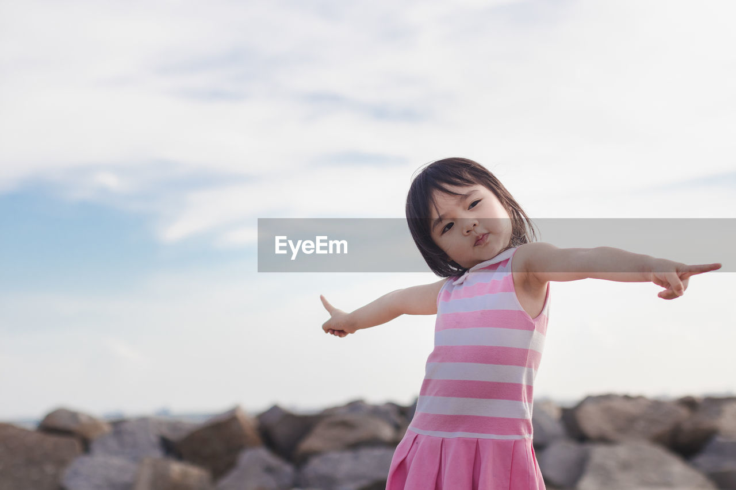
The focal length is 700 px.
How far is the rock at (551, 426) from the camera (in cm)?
477.0
